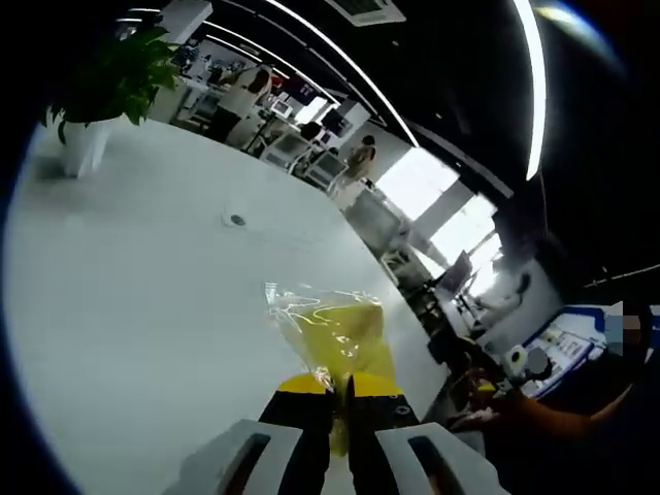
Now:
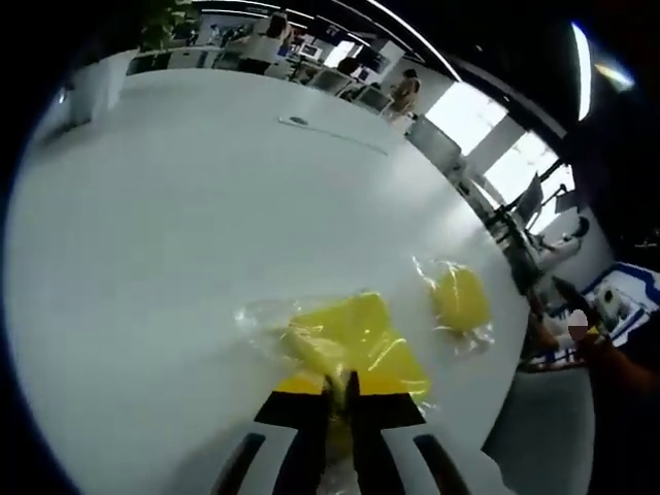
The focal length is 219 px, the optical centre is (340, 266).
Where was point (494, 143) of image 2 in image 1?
[443, 207]
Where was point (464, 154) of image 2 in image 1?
[412, 218]
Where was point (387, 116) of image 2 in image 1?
[340, 182]
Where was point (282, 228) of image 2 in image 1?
[209, 334]
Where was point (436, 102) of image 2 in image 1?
[391, 168]
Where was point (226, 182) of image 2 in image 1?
[175, 293]
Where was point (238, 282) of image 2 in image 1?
[184, 368]
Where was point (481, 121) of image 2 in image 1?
[431, 187]
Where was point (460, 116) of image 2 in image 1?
[412, 181]
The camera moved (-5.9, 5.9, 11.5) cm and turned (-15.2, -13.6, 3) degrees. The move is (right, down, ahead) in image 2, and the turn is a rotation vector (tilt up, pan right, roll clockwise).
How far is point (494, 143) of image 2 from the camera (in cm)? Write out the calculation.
Match in image 1: (443, 207)
Lens distortion: too large to triangulate
Estimated depth ≈ 297.9 cm
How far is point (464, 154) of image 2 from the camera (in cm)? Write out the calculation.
Match in image 1: (412, 218)
Lens distortion: too large to triangulate
Estimated depth ≈ 353.0 cm
